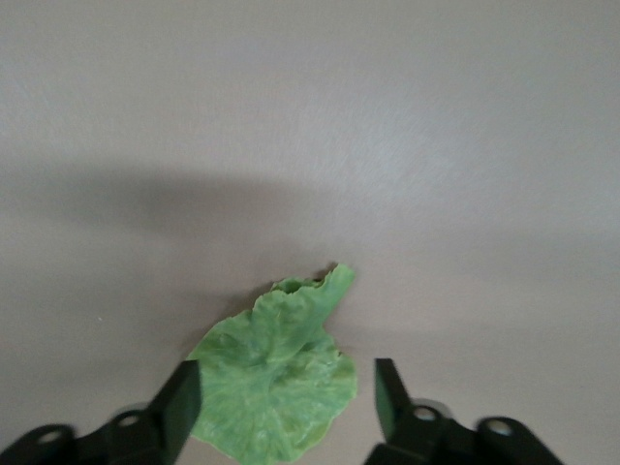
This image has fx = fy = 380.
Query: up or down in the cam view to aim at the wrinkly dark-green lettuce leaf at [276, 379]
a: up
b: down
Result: b
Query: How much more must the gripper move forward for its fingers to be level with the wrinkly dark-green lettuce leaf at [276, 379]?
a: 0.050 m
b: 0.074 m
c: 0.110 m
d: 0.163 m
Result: b
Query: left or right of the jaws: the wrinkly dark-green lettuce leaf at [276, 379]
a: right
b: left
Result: b
